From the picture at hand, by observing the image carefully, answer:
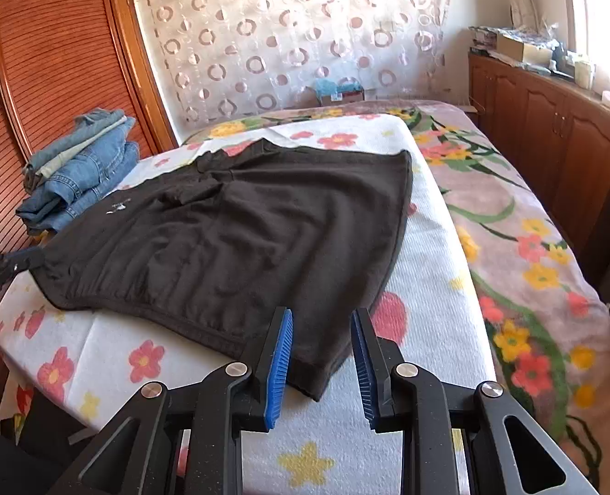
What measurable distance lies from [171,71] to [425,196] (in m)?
2.376

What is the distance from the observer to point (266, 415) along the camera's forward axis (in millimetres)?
67

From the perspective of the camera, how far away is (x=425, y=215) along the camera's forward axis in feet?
0.715

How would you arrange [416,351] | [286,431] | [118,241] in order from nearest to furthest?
[286,431] < [416,351] < [118,241]

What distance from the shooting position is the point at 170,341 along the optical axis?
6.91 inches

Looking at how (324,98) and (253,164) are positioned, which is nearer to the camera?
(253,164)

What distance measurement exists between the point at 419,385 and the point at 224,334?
12.9 cm

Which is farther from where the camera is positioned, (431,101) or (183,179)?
(431,101)

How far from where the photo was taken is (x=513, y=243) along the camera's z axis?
1.636ft

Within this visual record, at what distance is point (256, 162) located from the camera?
341 mm

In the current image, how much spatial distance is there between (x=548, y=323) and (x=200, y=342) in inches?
20.52

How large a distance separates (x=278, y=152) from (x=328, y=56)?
180.5cm

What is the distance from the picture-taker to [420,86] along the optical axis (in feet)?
5.589

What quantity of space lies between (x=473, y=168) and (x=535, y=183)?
789 millimetres

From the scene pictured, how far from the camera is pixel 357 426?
117mm

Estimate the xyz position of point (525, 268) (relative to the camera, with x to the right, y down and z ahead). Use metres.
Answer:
(0.435, 0.044, 0.443)

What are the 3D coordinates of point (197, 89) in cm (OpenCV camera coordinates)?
(-86.6, -123.4, 190.4)

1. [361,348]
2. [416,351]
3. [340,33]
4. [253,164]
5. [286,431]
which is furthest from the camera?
[340,33]

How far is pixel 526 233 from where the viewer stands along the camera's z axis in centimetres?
50.9

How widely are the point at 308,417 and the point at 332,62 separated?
209.5 cm

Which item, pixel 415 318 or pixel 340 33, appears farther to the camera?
pixel 340 33

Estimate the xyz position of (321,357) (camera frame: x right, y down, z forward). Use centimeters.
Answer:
(0.8, 5.8, 14.4)

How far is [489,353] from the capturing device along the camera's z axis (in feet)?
0.424
